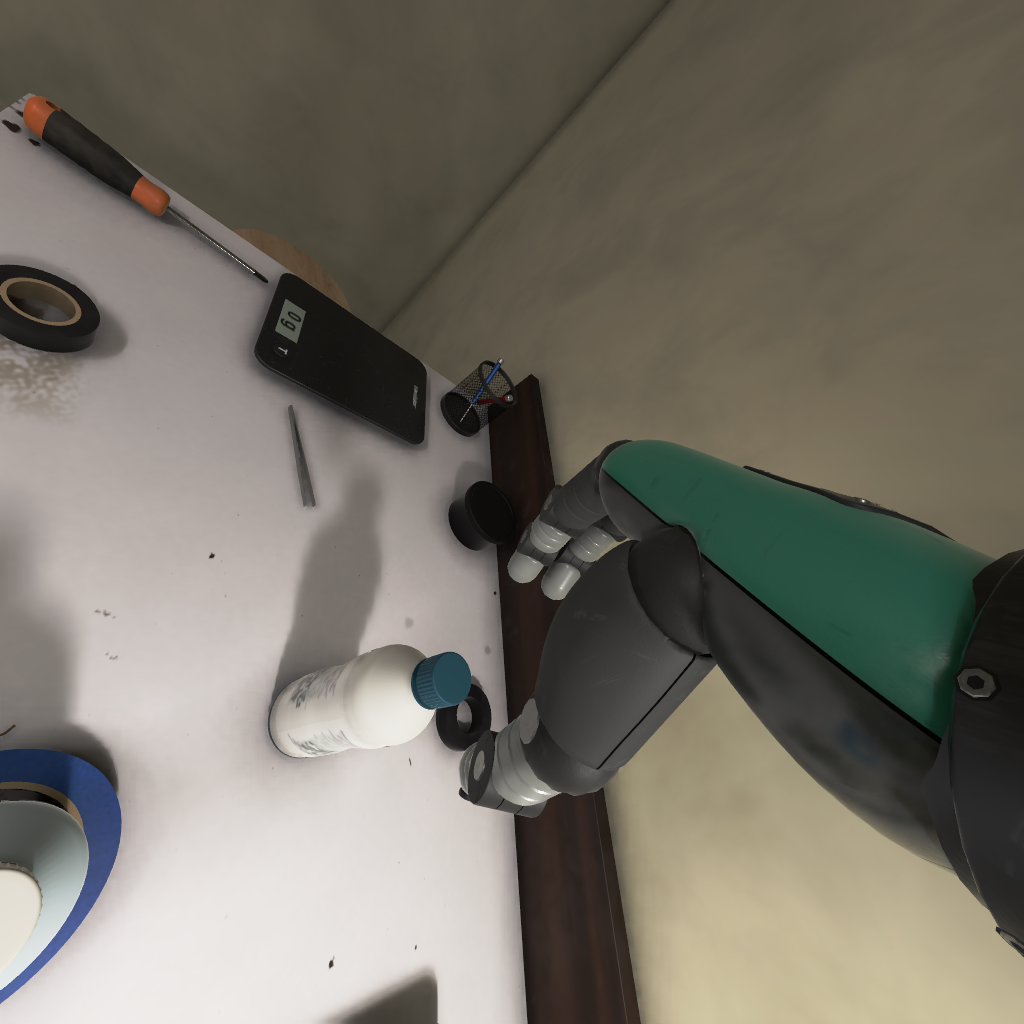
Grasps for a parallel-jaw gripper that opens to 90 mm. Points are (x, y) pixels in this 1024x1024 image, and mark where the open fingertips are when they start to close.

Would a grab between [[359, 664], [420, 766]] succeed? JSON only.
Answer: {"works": false, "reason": "slips"}

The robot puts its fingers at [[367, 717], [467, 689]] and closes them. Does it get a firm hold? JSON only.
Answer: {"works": true}

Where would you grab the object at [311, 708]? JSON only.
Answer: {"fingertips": [[421, 629], [421, 751]]}

